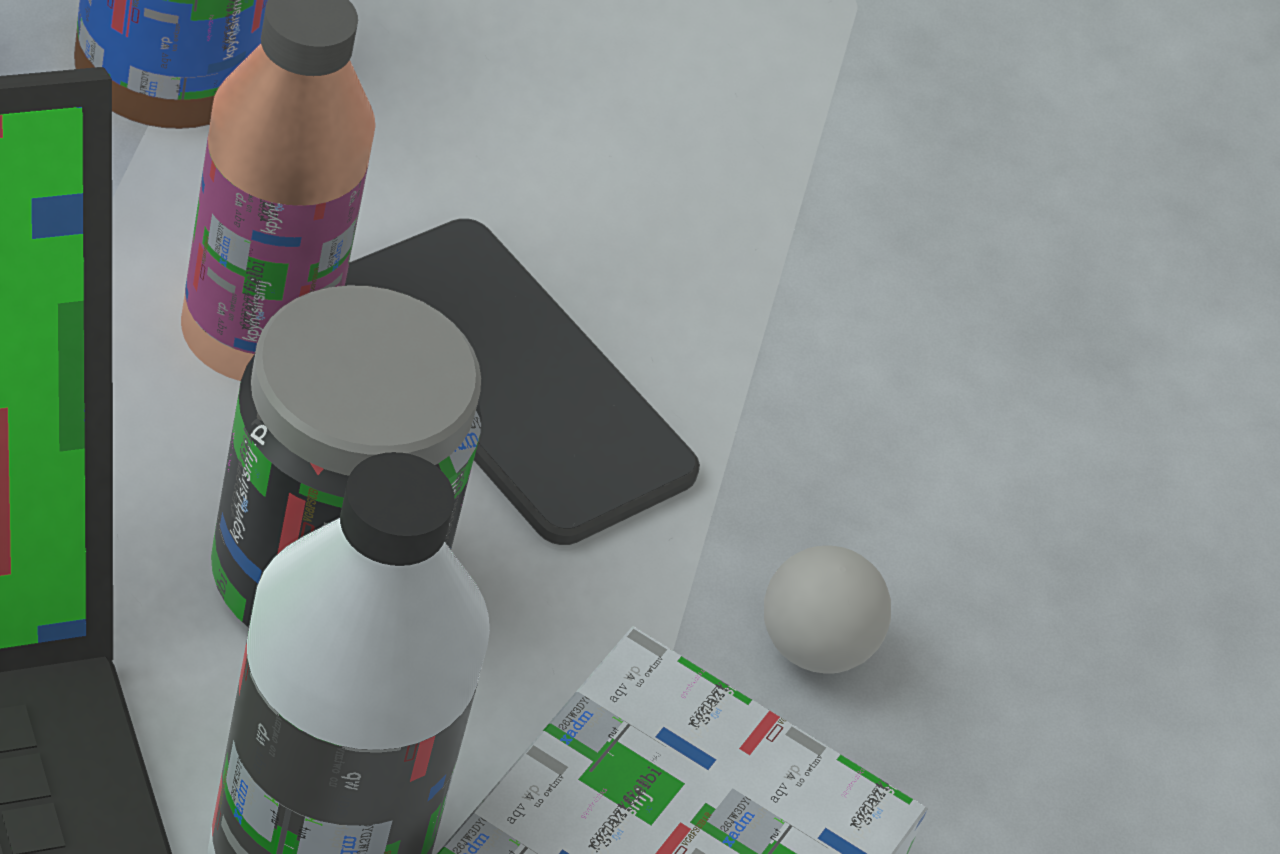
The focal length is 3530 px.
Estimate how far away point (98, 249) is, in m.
1.050
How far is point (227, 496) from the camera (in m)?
1.127
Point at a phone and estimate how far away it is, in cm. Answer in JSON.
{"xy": [538, 387], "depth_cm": 123.9}
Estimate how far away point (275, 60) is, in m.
1.134
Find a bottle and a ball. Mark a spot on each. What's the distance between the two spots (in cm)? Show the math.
Bottle: pixel (277, 180), depth ≈ 115.2 cm
Ball: pixel (827, 609), depth ≈ 115.9 cm
Difference in the image plane ≈ 22.8 cm
Depth difference = 115.9 - 115.2 = 0.7 cm
Straight-line distance = √(difference in the image plane² + depth difference²) = √(22.8² + 0.7²) = 22.8 cm
